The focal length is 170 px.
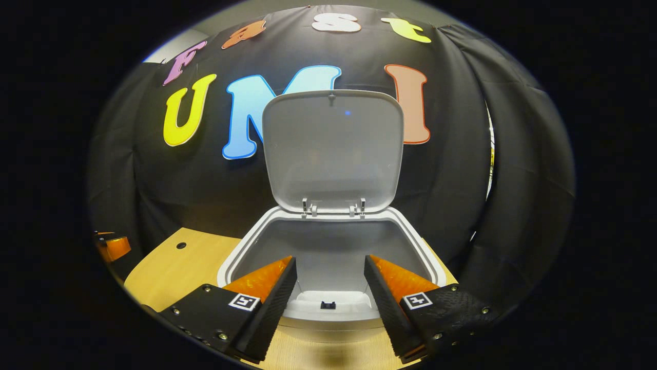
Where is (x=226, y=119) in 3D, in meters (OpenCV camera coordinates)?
(-0.310, -0.241, 0.381)

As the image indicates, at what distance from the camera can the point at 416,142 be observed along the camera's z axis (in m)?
0.419

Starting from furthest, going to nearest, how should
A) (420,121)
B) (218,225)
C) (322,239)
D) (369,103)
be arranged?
(218,225) → (420,121) → (322,239) → (369,103)

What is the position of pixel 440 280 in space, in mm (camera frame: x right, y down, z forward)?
(94, 87, 93)

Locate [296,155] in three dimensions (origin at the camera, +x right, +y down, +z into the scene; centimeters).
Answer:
(-4.3, -5.2, 21.2)

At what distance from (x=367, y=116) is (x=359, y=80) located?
0.972 feet

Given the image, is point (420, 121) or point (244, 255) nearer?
point (244, 255)

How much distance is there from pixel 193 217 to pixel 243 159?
0.393m

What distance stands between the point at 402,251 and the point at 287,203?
0.612 ft

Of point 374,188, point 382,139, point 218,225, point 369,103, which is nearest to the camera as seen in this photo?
point 369,103

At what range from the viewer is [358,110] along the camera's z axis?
18.1cm

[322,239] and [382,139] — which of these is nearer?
[382,139]

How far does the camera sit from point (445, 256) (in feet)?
1.739

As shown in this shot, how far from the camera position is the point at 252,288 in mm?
82

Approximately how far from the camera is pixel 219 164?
425mm

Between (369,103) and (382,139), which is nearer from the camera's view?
(369,103)

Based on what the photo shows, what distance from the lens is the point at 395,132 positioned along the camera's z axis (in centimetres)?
19.1

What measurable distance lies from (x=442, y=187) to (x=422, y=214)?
0.130 meters

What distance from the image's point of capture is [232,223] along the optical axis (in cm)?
51.1

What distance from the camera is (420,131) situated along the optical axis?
40.8cm

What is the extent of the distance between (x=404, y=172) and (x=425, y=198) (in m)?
0.143

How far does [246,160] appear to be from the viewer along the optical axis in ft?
1.383

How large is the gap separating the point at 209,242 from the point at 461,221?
996mm
